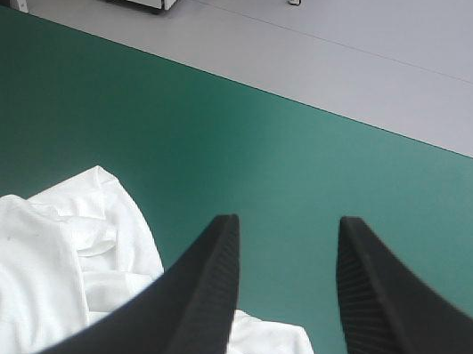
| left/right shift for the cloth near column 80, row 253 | left: 22.8 cm |
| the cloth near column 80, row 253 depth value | 49.2 cm |
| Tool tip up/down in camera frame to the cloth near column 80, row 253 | down |
